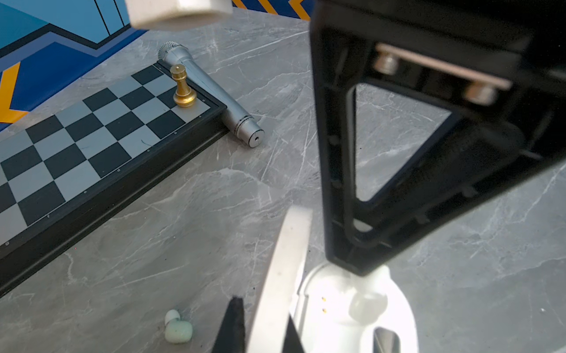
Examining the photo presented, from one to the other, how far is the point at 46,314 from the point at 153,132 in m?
0.187

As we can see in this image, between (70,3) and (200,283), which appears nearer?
(200,283)

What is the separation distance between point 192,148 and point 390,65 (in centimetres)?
31.6

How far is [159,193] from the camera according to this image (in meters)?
0.328

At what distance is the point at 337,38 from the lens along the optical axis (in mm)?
70

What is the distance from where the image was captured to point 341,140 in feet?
0.282

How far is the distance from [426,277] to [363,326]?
201 mm

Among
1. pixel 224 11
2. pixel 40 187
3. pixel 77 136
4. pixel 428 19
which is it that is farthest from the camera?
pixel 77 136

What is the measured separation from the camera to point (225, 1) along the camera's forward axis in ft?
0.325

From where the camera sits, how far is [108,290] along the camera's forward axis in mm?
267

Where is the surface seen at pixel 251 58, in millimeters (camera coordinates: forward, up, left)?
(488, 190, 57)

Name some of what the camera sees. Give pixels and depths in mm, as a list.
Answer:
- white earbud [179,332]: 237 mm

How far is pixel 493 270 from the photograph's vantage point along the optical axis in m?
0.286

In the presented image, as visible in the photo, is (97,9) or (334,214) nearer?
(334,214)

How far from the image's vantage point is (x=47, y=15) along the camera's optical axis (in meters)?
0.410

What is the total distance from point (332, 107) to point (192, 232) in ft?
0.836

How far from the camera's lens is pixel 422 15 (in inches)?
2.44

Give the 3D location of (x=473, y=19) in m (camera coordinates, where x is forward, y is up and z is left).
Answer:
(0.060, 0.030, -0.038)
